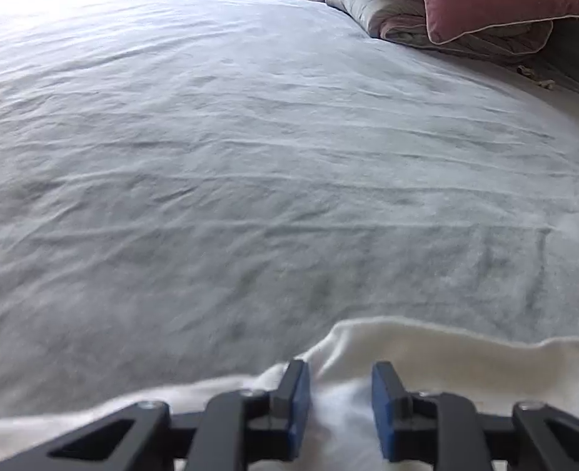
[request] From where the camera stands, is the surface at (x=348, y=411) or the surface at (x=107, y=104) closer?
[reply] the surface at (x=348, y=411)
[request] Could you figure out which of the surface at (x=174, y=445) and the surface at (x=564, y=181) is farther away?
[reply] the surface at (x=564, y=181)
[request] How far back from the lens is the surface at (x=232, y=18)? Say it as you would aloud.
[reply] thirty-five inches
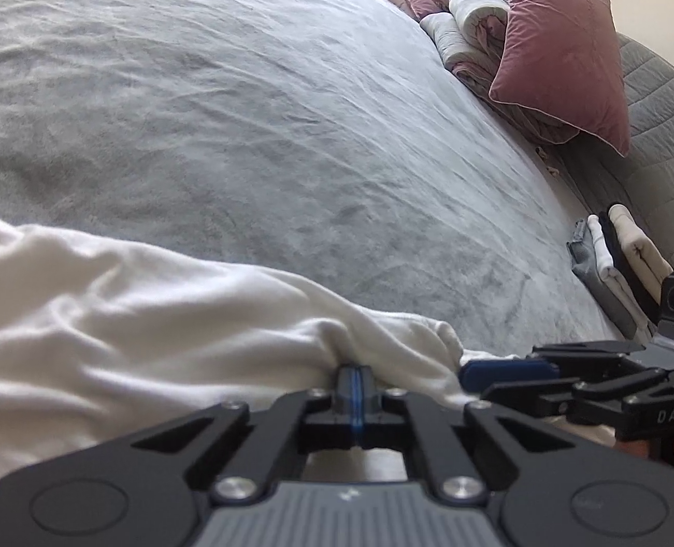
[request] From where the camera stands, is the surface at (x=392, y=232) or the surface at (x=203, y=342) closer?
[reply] the surface at (x=203, y=342)
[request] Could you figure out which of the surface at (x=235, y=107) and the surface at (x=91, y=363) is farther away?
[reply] the surface at (x=235, y=107)
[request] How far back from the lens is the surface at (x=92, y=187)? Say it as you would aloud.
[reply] five inches
